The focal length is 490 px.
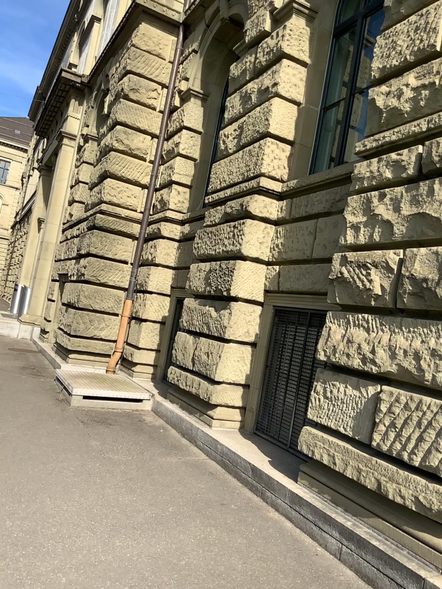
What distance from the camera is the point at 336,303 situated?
165 inches

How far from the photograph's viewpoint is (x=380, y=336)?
3648 millimetres

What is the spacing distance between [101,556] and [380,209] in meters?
3.16

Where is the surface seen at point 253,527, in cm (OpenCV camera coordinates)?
(25, 181, 371)

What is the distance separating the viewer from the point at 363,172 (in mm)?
4188

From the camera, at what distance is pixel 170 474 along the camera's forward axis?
14.7 feet

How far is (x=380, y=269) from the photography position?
12.4 ft

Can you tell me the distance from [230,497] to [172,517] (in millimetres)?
731

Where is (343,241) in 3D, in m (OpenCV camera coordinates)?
(1.06, -0.40, 4.22)

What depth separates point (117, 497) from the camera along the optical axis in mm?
3793

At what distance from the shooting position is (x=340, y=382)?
13.0ft

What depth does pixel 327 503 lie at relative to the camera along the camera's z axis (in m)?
3.76

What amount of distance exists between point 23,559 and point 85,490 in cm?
102

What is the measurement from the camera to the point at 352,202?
165 inches

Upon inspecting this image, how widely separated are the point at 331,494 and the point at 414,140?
2806 millimetres

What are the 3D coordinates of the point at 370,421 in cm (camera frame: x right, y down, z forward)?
(109, 96, 355)

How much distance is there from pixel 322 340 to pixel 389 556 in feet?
5.50
